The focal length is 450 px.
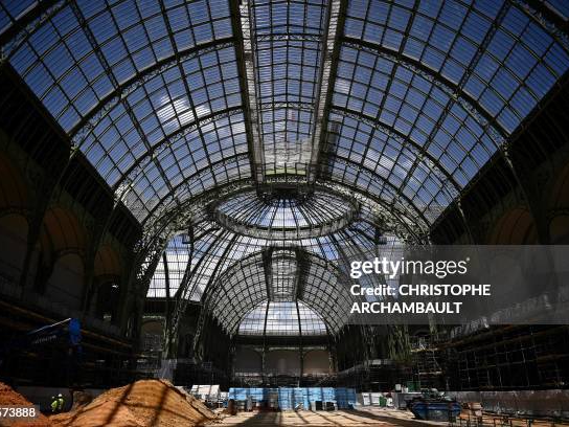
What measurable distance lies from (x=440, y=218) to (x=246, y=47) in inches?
961

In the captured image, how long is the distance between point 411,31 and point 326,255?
42.8m

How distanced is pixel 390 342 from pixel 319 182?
957 inches

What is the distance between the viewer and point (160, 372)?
50717 mm

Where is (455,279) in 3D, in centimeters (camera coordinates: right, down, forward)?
(1680, 653, 4475)

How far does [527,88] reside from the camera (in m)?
28.2

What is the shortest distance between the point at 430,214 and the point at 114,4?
33.7m

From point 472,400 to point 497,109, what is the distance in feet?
71.4

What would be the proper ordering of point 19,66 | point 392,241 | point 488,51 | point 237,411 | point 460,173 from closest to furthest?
point 19,66 < point 488,51 < point 460,173 < point 237,411 < point 392,241

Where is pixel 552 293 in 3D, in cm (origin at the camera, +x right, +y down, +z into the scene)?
(1630, 486, 2773)

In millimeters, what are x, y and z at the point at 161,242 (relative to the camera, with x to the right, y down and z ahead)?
(-12604, 2948, 46416)

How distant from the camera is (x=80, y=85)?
2904 cm

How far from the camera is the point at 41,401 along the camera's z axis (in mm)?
28157

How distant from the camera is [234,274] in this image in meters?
76.7

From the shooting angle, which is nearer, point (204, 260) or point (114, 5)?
point (114, 5)

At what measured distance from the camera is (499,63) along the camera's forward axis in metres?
29.3

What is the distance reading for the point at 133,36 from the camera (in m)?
29.8

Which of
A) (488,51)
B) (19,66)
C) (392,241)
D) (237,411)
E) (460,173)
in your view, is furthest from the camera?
(392,241)

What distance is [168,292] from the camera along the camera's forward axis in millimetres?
59206

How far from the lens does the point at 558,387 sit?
85.8 feet

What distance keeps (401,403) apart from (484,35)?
118 feet

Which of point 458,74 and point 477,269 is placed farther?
point 477,269

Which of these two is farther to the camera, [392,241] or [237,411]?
[392,241]
